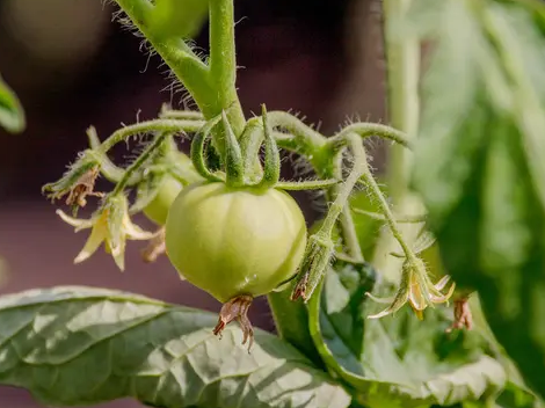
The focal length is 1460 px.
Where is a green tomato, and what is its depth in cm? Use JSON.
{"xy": [234, 239], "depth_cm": 29.3}
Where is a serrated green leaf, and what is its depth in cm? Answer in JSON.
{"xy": [122, 356], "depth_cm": 35.4}
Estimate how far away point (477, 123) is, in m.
0.24
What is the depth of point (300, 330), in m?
0.35
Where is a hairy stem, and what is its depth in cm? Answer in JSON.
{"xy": [150, 128], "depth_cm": 31.6}
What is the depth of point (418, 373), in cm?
34.6
